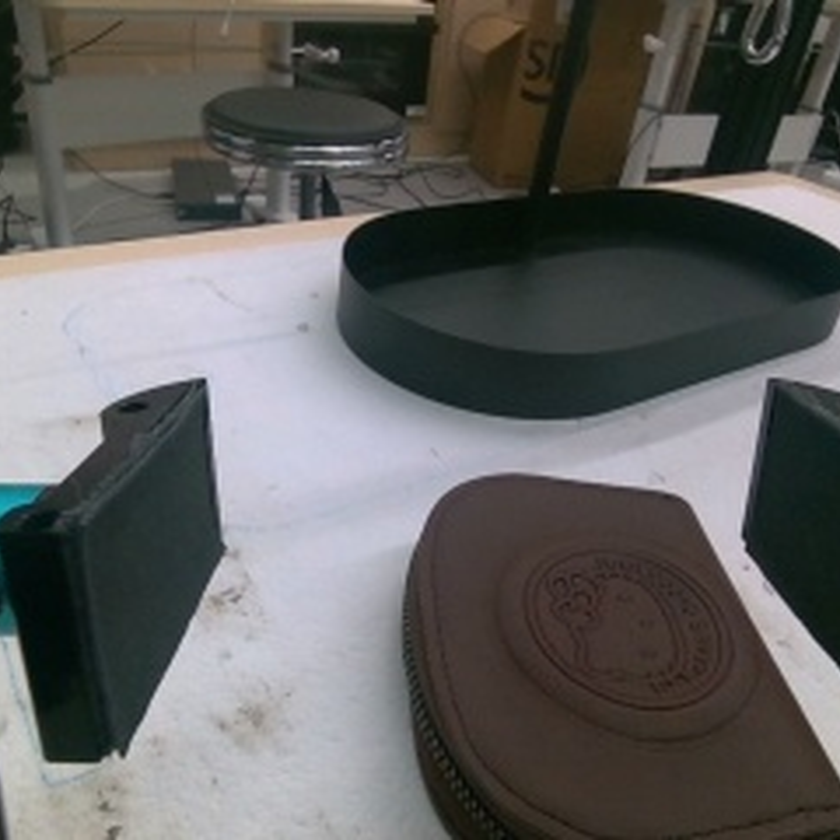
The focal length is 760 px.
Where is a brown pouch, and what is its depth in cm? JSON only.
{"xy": [610, 722], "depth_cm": 15.5}
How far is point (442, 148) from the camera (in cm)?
292.9
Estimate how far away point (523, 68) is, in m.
2.484
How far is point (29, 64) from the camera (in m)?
1.557
